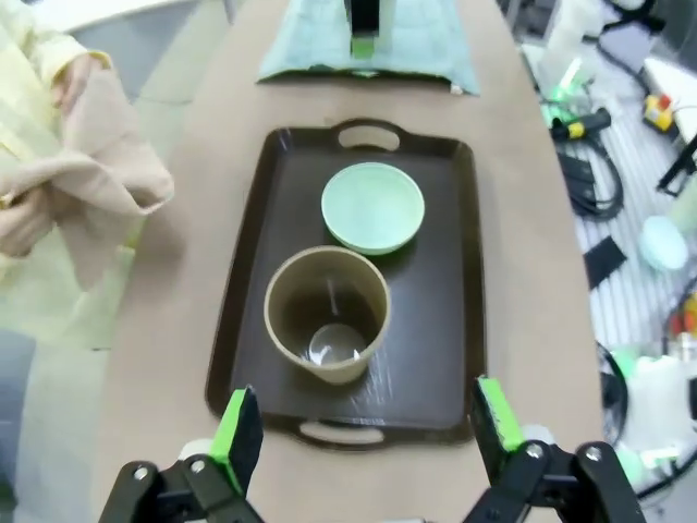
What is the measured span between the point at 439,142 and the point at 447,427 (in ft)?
1.21

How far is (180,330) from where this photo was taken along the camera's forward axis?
430 millimetres

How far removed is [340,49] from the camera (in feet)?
2.09

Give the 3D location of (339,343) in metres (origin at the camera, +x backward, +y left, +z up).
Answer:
(-0.417, 0.009, -0.081)

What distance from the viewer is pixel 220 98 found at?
599mm

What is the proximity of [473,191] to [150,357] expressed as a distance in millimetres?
441

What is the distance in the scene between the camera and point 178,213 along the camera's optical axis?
0.50 m

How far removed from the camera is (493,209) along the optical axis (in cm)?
49.7

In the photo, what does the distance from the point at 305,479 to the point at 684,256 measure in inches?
29.87

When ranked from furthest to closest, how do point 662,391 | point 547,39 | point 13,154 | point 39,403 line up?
point 547,39
point 39,403
point 662,391
point 13,154

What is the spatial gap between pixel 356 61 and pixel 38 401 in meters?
1.67

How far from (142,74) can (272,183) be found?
2222 millimetres

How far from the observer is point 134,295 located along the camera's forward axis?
449mm

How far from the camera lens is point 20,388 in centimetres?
122.2

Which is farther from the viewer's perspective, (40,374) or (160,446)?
(40,374)

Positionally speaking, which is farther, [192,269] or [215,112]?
[215,112]

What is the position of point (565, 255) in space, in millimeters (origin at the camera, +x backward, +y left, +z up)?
(-467, -287, 17)

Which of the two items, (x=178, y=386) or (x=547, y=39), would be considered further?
(x=547, y=39)

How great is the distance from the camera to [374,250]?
1.346 feet

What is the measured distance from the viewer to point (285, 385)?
40.1cm

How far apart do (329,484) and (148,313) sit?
288mm

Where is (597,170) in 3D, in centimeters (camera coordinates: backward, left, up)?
(-71.1, -53.4, 20.9)

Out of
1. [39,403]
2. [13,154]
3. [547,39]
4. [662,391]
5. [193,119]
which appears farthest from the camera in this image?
[547,39]
